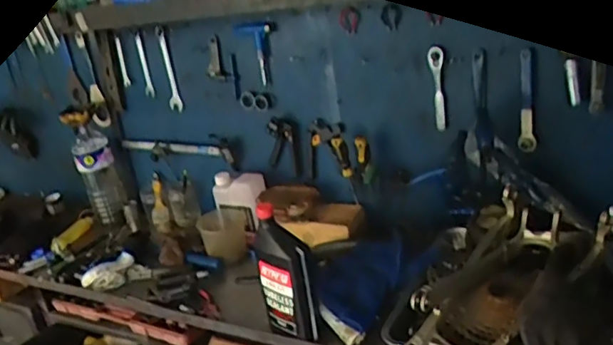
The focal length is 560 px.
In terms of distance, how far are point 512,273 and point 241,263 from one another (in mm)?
641

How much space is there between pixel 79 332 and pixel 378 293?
87.7 cm

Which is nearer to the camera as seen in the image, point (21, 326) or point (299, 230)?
point (299, 230)

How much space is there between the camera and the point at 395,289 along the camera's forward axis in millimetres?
1065

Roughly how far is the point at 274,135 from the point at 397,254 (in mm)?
449

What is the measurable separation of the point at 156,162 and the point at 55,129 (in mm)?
442

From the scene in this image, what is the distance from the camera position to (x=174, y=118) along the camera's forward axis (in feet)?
4.922

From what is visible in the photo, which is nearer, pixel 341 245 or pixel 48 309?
pixel 341 245

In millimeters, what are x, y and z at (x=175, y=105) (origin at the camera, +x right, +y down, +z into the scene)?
(-343, -177, 1482)

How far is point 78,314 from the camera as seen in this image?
1406 millimetres

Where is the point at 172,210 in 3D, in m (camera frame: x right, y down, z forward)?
(-0.370, 0.105, 1.557)

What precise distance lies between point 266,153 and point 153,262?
380 mm

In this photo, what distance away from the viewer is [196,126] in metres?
1.469

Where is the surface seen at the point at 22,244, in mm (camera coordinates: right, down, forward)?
(-798, 203, 1587)

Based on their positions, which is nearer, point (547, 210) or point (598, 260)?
point (598, 260)

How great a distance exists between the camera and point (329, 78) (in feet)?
4.203

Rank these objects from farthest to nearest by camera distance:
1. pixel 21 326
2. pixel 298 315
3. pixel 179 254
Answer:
pixel 21 326, pixel 179 254, pixel 298 315

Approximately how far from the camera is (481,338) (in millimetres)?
851

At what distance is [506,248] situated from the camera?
38.12 inches

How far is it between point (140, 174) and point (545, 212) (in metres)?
1.078

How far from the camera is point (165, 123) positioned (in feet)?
4.993

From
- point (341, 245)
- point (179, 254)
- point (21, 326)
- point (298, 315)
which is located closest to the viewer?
point (298, 315)

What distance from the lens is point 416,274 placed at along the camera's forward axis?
1051 millimetres
